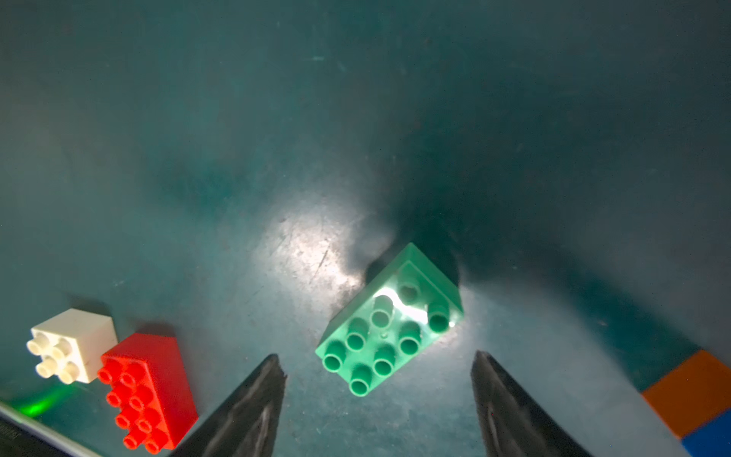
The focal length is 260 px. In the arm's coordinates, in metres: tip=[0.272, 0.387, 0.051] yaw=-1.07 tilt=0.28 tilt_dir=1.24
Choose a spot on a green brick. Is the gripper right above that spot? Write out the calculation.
Green brick: at (404, 310)
Spot straight below the gripper: (378, 342)
Error right in the picture ≈ 0.011 m
Error up in the picture ≈ 0.016 m
Picture right, in the arm's axes = (cos(yaw), sin(yaw)) = (cos(-1.07), sin(-1.07)) = (0.480, -0.877)
Picture up, in the arm's axes = (-sin(yaw), cos(yaw)) = (0.877, 0.480)
Move = error right * picture right + error up * picture up = 0.011 * (0.480, -0.877) + 0.016 * (0.877, 0.480) = (0.019, -0.002) m
Target = tip + move = (0.272, 0.387) + (0.019, -0.002) = (0.291, 0.385) m
Distance to move = sqrt(0.019^2 + (-0.002)^2) = 0.019 m
Lined up (within 0.02 m)? 0.019 < 0.02, so yes
